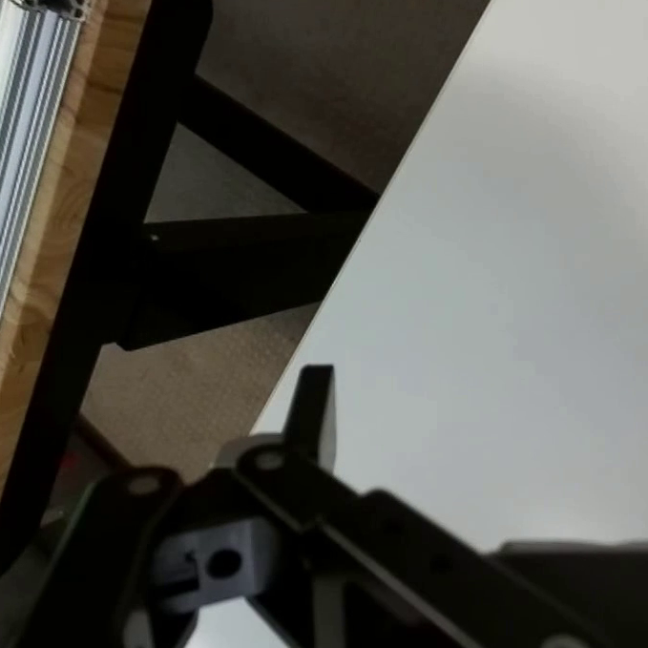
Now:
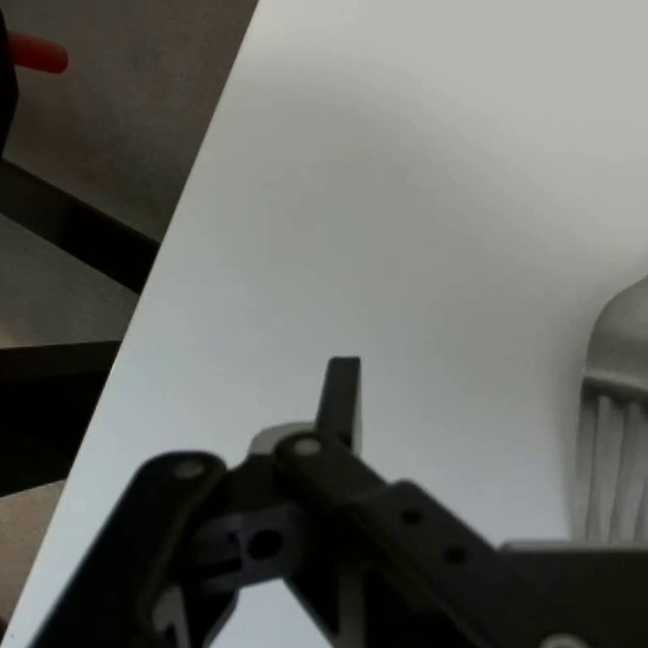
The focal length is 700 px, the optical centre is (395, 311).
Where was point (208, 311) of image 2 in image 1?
[416, 246]
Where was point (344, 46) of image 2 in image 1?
[545, 68]
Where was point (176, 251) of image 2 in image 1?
[394, 200]
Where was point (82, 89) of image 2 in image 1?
out of view
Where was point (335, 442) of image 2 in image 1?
on the gripper
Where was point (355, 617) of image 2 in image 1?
on the gripper
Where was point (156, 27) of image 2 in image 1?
out of view
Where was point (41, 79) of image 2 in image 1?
out of view
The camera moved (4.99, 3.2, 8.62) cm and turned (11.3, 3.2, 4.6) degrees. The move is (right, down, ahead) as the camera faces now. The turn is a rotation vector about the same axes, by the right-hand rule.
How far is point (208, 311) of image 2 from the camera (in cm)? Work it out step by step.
Match in image 1: (416, 246)
Lens distortion: small
Corrected for the turn = (416, 246) rotated by (-11.3, -3.2, -4.6) degrees = (377, 384)
Disparity in x = 377 - 208 = 169 px
Pixels from centre = 377 - 395 = -18 px
Depth = (focal length · move right - pixels from centre · move ahead) / disparity = (700 · 4.99 - (-18) · 8.62) / 169 = (3493 - (-155.16)) / 169 = 3648.16 / 169 = 21.6 cm
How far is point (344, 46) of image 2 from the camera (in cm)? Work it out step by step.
Match in image 1: (545, 68)
Lens distortion: small
Corrected for the turn = (545, 68) rotated by (-11.3, -3.2, -4.6) degrees = (485, 207)
Disparity in y = 207 - 46 = 161 px
Pixels from centre = 207 - 311 = -104 px
Depth = (focal length · move down - pixels from centre · move ahead) / disparity = (700 · 3.2 - (-104) · 8.62) / 161 = (2240 - (-896.48)) / 161 = 3136.48 / 161 = 19.5 cm
